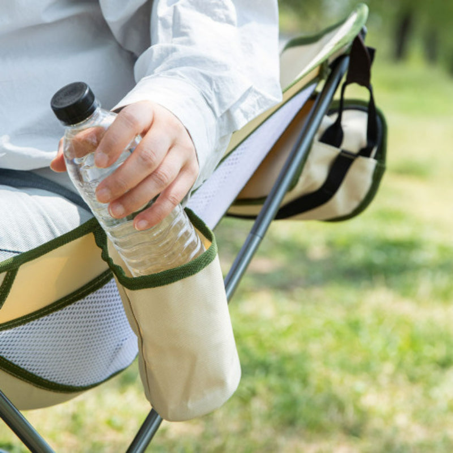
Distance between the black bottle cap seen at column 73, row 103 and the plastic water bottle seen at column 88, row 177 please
about 7.6 cm
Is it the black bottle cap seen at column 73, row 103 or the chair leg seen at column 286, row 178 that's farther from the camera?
the chair leg
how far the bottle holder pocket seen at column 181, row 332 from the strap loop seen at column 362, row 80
about 36.8 cm
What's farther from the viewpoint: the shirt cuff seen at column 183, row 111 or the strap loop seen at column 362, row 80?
the strap loop
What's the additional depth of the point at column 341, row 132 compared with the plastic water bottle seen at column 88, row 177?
about 29.0 cm
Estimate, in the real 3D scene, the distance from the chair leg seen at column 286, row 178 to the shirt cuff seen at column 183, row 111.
about 24.3 cm
